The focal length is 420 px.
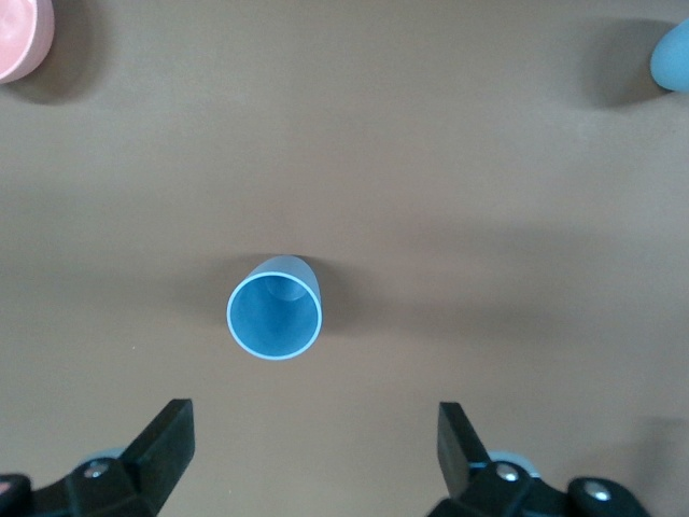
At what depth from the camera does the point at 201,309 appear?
459mm

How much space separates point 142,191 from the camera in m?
0.425

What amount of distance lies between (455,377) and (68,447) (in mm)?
481

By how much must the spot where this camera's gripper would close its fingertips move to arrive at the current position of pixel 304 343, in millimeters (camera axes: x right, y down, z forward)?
(-26, 12, 197)

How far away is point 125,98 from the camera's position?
40.0 cm

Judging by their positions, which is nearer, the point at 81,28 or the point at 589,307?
the point at 81,28

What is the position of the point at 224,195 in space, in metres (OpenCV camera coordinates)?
(-0.125, -0.066, 0.425)

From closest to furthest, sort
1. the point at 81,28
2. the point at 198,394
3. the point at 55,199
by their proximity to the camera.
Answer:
1. the point at 81,28
2. the point at 55,199
3. the point at 198,394

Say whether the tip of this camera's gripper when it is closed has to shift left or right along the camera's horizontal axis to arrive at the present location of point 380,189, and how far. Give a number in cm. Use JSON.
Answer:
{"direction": "right", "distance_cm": 4.5}

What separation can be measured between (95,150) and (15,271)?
0.168m

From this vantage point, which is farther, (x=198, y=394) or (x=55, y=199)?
(x=198, y=394)

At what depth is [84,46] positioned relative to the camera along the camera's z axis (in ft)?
1.274

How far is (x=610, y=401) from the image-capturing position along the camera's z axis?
48.6 centimetres

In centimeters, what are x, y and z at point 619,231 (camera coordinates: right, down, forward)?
(28.5, -3.1, 43.2)

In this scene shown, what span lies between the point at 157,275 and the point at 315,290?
19.3cm

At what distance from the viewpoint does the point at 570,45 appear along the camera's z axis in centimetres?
38.5

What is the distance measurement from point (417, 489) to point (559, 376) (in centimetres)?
22.5

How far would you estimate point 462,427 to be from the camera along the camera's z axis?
5.01 inches

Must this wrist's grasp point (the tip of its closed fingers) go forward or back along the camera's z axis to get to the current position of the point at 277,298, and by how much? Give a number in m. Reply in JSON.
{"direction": "forward", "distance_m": 0.288}

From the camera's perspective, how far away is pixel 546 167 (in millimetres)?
415

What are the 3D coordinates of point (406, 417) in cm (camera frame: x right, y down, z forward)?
(7.0, 18.7, 49.4)

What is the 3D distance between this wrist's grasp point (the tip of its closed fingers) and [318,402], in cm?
34.4

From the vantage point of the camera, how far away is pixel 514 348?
468 mm

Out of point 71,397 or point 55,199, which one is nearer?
point 55,199

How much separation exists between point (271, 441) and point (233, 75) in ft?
1.349

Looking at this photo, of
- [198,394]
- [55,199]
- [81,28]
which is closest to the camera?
[81,28]

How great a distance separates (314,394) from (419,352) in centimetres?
13.1
